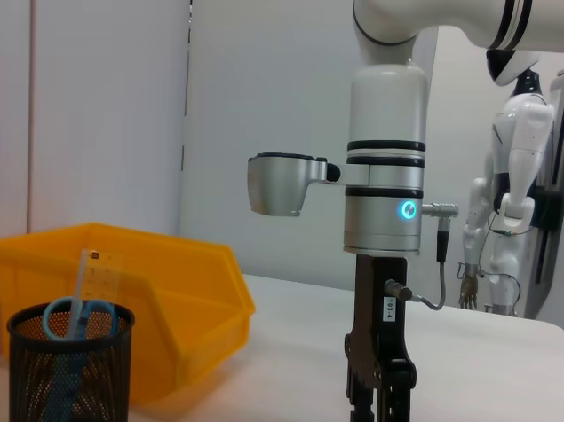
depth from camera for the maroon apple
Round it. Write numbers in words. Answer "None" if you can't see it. None
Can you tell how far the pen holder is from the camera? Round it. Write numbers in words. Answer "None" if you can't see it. Thirty-three centimetres
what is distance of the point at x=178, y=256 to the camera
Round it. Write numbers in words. Fifty-seven centimetres
